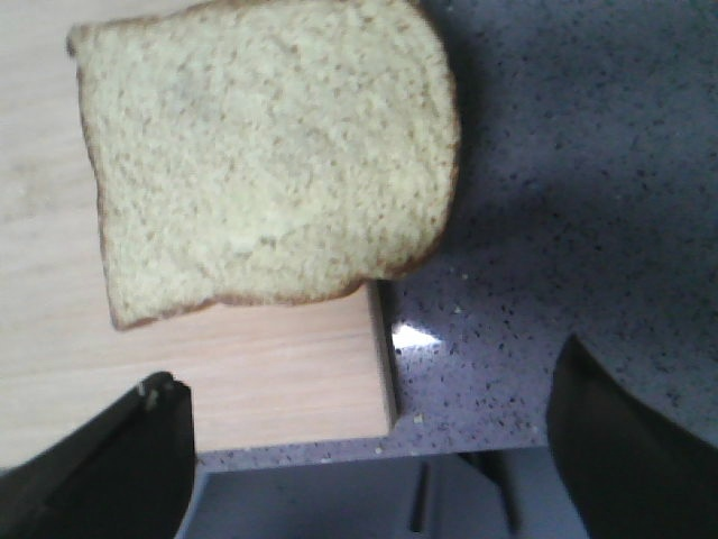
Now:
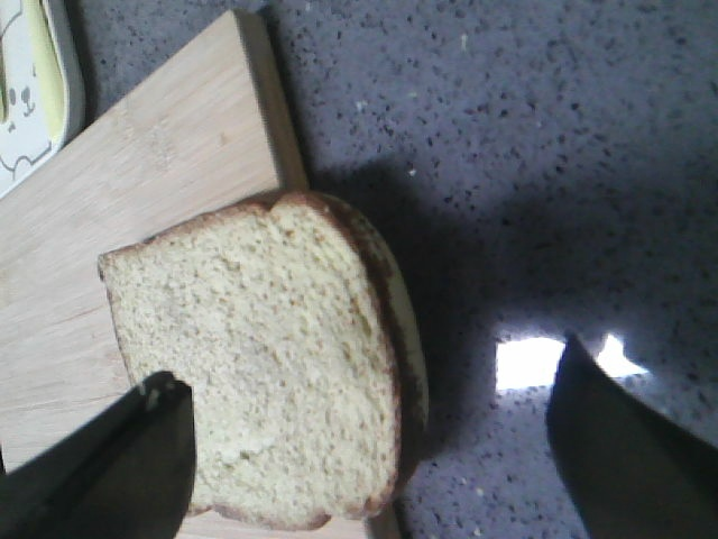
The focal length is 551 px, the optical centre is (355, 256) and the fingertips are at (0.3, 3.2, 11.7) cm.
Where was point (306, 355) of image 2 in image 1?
[366, 135]
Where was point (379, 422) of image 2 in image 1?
[434, 190]
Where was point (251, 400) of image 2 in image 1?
[290, 181]
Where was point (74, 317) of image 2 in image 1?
out of view
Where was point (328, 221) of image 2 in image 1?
[416, 12]
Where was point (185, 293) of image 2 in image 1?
[212, 74]
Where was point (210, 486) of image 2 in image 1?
[212, 278]
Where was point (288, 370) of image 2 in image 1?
[343, 149]
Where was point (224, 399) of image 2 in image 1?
[251, 184]
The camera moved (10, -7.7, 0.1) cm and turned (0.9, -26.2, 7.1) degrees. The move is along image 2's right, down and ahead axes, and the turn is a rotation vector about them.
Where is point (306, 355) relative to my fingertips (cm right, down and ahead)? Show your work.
Same point in image 1: (366, 135)
Lens distortion: small
Corrected for the turn = (366, 135) rotated by (-0.9, 26.2, -7.1) degrees = (621, 113)
Shift in x = 621 - 306 = 315 px
Pixels from centre = 621 - 355 = 266 px
Depth = (focal length × move right - pixels from centre × move ahead) / shift = (551 × 10 - 266 × 0.1) / 315 = (5510 - 26.6) / 315 = 5483.4 / 315 = 17.4 cm
Right of the camera = (x - centre x) × depth / focal length = (306 - 355) × 17.4 / 551 = -1.5 cm
Down from the camera = (y - centre y) × depth / focal length = (355 - 256) × 17.4 / 551 = 3.1 cm
From the fingertips = (right, down, depth) - fingertips = (-1.5, 3.1, 17.4) - (0.3, 3.2, 11.7) = (-1.8, -0.1, 5.7) cm
Between the fingers? no
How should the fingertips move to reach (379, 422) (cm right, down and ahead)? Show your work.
Same point in image 1: (434, 190)
Lens distortion: small
Corrected for the turn = (434, 190) rotated by (-0.9, 26.2, -7.1) degrees = (719, 158)
Shift in x = 719 - 379 = 340 px
Pixels from centre = 719 - 355 = 364 px
Depth = (focal length × move right - pixels from centre × move ahead) / shift = (551 × 10 - 364 × 0.1) / 340 = (5510 - 36.4) / 340 = 5473.6 / 340 = 16.1 cm
Right of the camera = (x - centre x) × depth / focal length = (379 - 355) × 16.1 / 551 = 0.7 cm
Down from the camera = (y - centre y) × depth / focal length = (422 - 256) × 16.1 / 551 = 4.9 cm
From the fingertips = (right, down, depth) - fingertips = (0.7, 4.9, 16.1) - (0.3, 3.2, 11.7) = (0.4, 1.7, 4.4) cm
Between the fingers? no
